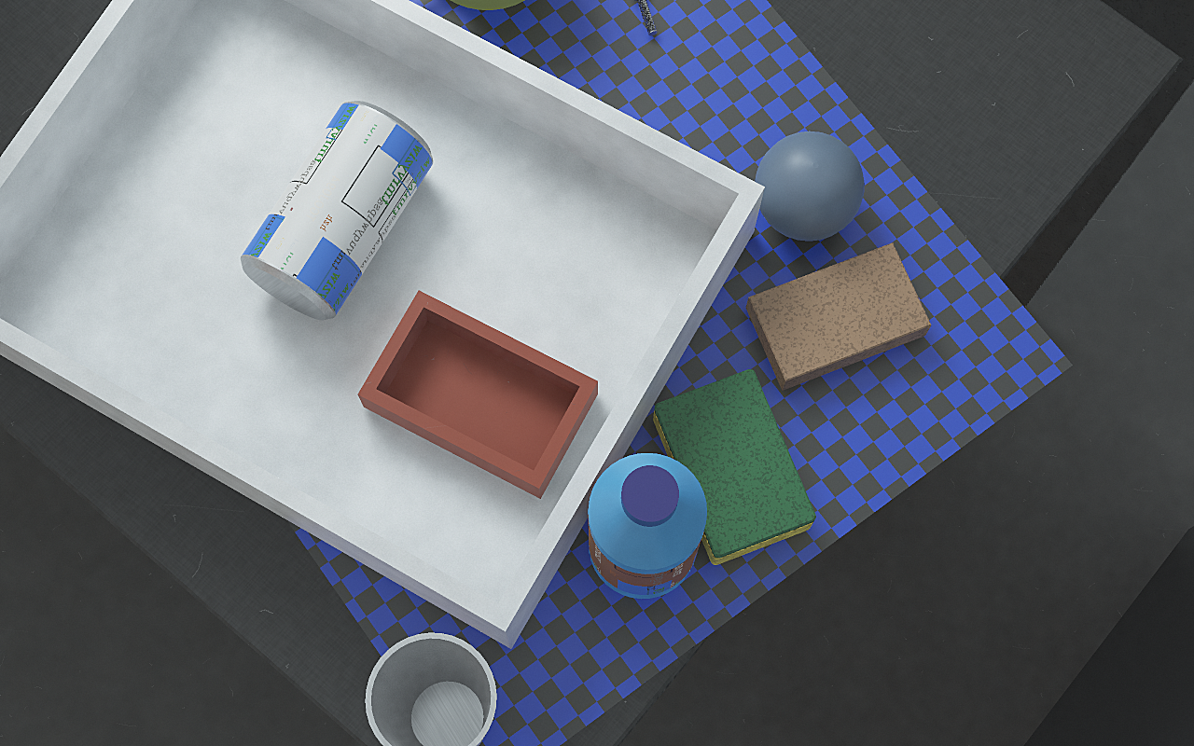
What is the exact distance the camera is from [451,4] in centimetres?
116.7

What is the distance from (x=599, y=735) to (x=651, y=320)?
25.3cm

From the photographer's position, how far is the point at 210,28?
45.61 inches

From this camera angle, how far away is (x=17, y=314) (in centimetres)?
110.5

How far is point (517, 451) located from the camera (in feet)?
3.538

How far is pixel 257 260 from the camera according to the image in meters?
1.049

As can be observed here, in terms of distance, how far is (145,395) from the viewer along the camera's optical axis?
1.090m

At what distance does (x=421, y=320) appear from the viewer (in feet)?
3.562

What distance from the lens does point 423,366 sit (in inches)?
43.03

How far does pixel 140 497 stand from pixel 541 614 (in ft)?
0.825

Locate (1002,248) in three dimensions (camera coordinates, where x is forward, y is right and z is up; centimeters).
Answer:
(112.2, 25.4, 7.8)

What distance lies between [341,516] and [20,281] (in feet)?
0.916

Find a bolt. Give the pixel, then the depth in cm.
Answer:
(646, 17), 115.7 cm

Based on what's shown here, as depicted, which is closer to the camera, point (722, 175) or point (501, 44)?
point (722, 175)

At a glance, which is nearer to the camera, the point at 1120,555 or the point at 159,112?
the point at 159,112

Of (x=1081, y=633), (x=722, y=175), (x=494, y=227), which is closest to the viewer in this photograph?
(x=722, y=175)

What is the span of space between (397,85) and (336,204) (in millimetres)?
128

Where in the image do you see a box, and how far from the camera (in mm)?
[838,316], 1085 mm

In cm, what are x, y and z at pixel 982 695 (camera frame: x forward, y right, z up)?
(175.3, 37.7, -31.5)
